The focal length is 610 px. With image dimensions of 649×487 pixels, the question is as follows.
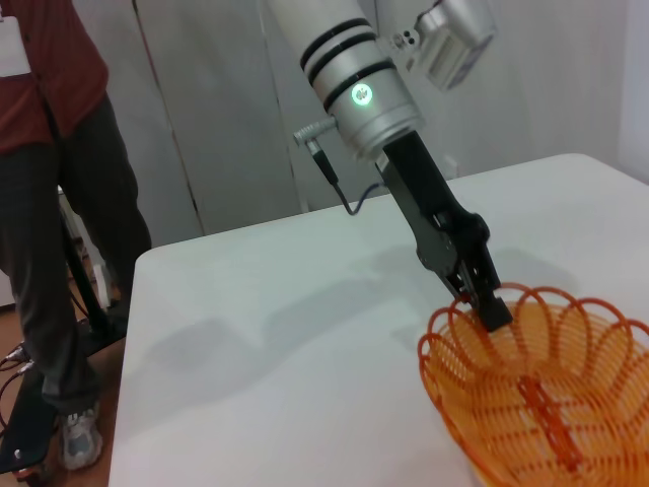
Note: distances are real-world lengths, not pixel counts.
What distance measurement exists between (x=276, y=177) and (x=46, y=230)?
897 millimetres

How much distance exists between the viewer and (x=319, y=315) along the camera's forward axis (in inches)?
23.06

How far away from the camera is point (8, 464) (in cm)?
151.4

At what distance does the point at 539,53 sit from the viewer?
1.048m

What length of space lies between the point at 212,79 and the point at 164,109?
0.576ft

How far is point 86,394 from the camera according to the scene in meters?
1.589

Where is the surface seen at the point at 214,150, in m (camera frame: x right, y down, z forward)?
(-0.380, -0.311, 2.009)

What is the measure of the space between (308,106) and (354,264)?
1.433 metres

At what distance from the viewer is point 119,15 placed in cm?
179.4

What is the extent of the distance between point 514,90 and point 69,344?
1153 mm

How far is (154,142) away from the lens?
6.447 feet

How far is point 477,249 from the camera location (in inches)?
16.47

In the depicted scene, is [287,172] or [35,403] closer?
[35,403]

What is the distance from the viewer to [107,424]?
5.614 ft

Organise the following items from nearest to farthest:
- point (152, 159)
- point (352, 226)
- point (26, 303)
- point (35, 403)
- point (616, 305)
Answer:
point (616, 305)
point (352, 226)
point (26, 303)
point (35, 403)
point (152, 159)

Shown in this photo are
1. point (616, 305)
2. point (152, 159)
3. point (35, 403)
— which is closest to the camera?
point (616, 305)

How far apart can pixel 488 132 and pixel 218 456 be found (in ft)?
3.491

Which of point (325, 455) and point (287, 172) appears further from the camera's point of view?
point (287, 172)

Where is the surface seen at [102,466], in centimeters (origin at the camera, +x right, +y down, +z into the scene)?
(-60.7, 58.7, 165.1)

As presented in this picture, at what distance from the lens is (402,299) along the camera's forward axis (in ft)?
1.945

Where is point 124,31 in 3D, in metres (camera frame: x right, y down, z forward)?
(-0.604, -0.626, 1.814)

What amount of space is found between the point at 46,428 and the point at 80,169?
711 mm
